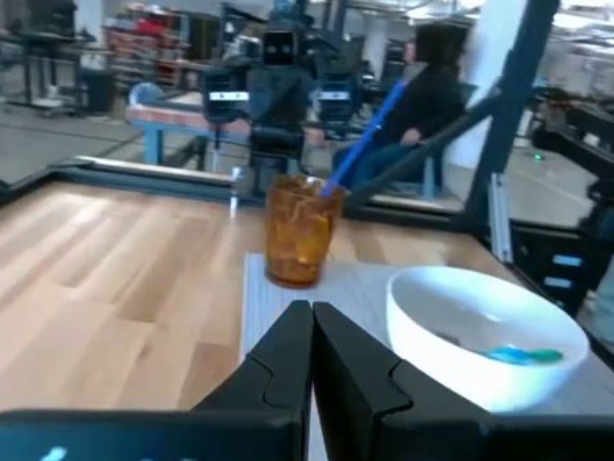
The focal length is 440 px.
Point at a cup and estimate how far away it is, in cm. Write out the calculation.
Pixel: (303, 212)
Edge pixels: (278, 283), (312, 177)
Apparent size = √((312 − 278)² + (283 − 177)²) = 111 px
True size ≈ 13.4 cm
Depth = focal length × true size ÷ apparent size = 440 × 13.4 ÷ 111 = 53.1 cm
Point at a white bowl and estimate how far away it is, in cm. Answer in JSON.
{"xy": [451, 301], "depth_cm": 42.8}
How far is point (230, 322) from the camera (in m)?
0.447
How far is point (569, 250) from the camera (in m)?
0.840
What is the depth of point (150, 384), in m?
0.352
